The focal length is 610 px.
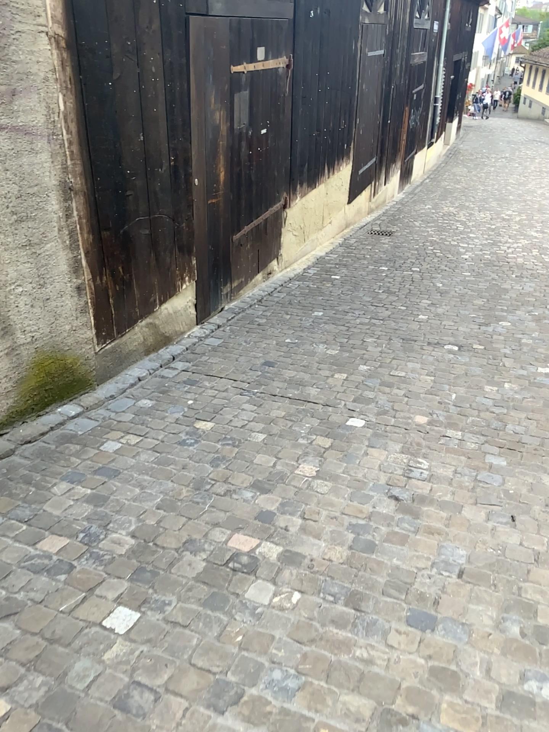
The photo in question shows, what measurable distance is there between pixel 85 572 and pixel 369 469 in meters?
1.35

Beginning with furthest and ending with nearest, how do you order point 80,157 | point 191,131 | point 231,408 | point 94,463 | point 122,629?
1. point 191,131
2. point 231,408
3. point 80,157
4. point 94,463
5. point 122,629

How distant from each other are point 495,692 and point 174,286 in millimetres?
3304

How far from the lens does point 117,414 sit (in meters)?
3.33

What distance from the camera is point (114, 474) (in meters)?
2.75

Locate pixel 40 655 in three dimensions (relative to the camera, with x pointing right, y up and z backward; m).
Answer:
(-0.68, -0.87, -1.78)

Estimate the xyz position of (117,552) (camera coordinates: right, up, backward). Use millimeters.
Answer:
(-571, -709, -2230)

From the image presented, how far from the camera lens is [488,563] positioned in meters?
2.23

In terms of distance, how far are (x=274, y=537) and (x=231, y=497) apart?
33 cm

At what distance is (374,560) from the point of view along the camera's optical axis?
2236 millimetres

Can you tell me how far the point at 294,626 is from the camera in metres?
1.92

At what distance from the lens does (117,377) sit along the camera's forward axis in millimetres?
3797

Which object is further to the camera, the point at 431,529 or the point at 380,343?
the point at 380,343

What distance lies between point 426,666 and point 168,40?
141 inches

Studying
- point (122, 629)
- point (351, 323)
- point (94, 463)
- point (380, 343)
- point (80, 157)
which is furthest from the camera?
point (351, 323)

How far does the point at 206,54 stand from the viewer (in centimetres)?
402

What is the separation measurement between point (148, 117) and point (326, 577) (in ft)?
9.15

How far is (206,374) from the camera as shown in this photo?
12.9ft

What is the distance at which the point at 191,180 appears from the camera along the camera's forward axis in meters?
4.29

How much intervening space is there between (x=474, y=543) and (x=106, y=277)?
2.36 metres

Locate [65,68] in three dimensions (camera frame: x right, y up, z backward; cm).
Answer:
(-98, 136, -287)

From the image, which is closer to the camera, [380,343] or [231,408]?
[231,408]

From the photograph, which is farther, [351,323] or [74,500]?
[351,323]
